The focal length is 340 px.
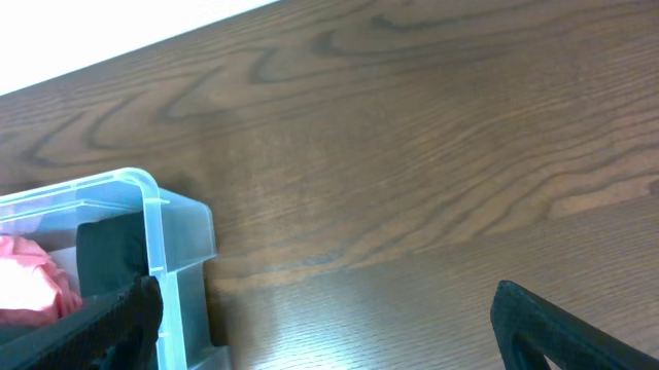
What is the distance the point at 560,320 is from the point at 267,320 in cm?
35.2

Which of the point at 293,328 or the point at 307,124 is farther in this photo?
the point at 307,124

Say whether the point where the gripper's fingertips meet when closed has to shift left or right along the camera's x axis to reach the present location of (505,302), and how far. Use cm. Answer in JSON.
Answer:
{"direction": "right", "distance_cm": 4.7}

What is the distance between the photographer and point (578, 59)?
36.8cm

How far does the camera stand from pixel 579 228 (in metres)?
0.345

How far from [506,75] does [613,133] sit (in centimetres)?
12.5

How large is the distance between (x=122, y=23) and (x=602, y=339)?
1.669ft

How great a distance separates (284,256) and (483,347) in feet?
0.758

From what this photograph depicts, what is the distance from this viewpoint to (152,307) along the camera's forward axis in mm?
89

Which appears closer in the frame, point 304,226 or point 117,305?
point 117,305

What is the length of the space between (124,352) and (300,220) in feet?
1.008

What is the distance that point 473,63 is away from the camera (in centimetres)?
38.4

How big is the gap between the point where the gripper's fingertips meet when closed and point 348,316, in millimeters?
294

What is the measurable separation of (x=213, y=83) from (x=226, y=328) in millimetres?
300

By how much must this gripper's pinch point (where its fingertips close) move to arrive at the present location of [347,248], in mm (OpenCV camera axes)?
(24, 38, 281)

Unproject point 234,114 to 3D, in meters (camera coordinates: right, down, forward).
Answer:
(-0.115, -0.086, 0.418)

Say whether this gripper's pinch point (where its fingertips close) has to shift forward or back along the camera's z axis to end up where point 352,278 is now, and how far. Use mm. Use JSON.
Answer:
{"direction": "forward", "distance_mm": 276}

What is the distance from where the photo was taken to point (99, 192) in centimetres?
30.2

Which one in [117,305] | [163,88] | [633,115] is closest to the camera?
[117,305]

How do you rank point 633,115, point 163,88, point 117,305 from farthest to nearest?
point 163,88 → point 633,115 → point 117,305

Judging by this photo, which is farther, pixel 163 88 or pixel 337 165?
pixel 163 88

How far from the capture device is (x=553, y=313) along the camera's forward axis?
0.243ft

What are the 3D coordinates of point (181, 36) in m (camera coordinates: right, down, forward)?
(-0.193, -0.197, 0.443)

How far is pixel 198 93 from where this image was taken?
429 mm

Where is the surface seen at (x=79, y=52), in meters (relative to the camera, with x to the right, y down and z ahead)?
(-0.325, -0.172, 0.435)

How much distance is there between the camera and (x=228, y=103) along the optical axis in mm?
421

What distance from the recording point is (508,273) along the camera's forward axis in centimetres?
34.9
